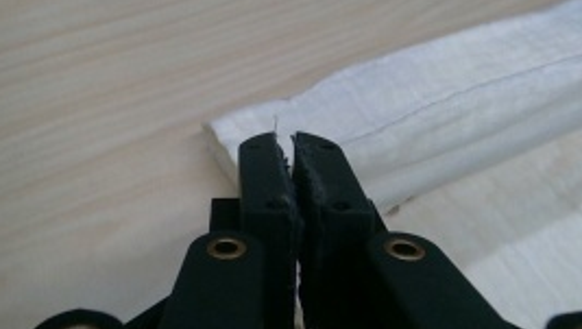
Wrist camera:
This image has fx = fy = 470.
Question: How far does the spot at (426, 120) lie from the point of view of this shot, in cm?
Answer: Depth: 17.5 cm.

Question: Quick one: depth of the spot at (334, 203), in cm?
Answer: Close to 8.2 cm.

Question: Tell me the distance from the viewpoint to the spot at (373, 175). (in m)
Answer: It's roughly 0.171 m from the lens.

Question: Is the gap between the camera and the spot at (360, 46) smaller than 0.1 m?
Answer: Nope.

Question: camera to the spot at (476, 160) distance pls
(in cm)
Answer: About 19.1 cm.

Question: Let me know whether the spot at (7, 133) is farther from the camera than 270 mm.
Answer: Nope.

